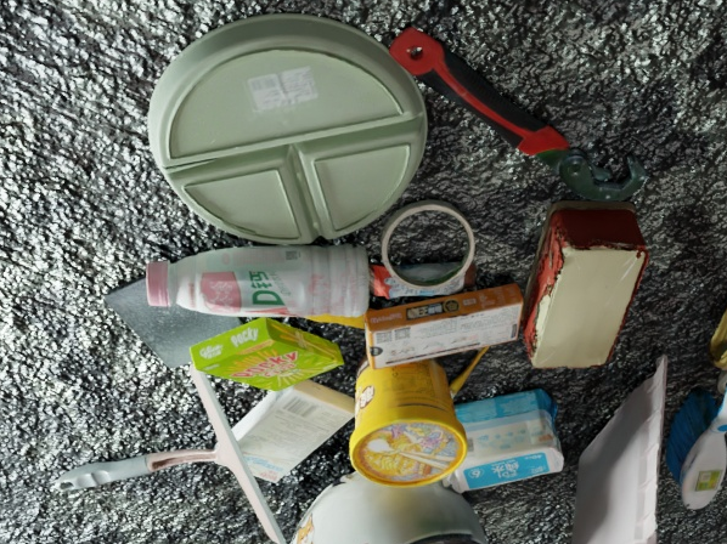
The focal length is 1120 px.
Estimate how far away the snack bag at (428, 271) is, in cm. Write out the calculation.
Endpoints: (371, 281), (475, 279)
Physical size ≈ 9.8 cm
Apparent size = √((475 - 371)² + (281 - 279)²) = 104 px
Depth = focal length × physical size / apparent size = 1120 × 9.8 / 104 = 105.5 cm
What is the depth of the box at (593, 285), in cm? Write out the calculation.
Endpoints: (607, 203), (561, 367)
Physical size ≈ 16.2 cm
Apparent size = √((607 - 561)² + (367 - 203)²) = 170 px
Depth = focal length × physical size / apparent size = 1120 × 16.2 / 170 = 106.7 cm
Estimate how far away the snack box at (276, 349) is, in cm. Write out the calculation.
Endpoints: (190, 348), (343, 363)
Physical size ≈ 14.9 cm
Apparent size = √((343 - 190)² + (363 - 348)²) = 154 px
Depth = focal length × physical size / apparent size = 1120 × 14.9 / 154 = 108.4 cm
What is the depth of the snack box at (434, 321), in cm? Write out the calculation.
Endpoints: (366, 340), (521, 311)
Physical size ≈ 15.5 cm
Apparent size = √((521 - 366)² + (340 - 311)²) = 158 px
Depth = focal length × physical size / apparent size = 1120 × 15.5 / 158 = 109.9 cm
